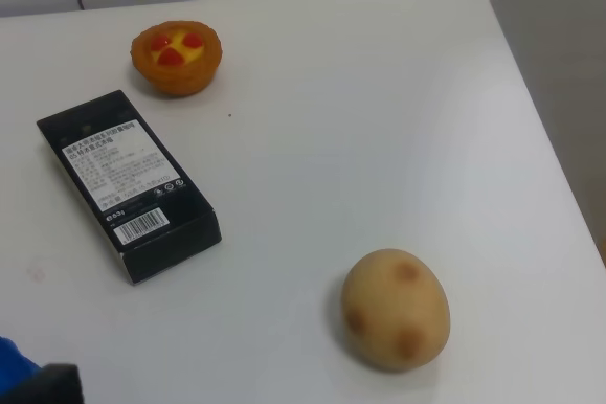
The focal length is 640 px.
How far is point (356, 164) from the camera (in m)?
0.491
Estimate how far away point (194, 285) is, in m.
0.431
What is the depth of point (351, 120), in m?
0.518
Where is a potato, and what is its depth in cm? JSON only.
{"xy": [394, 298], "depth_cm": 36.6}
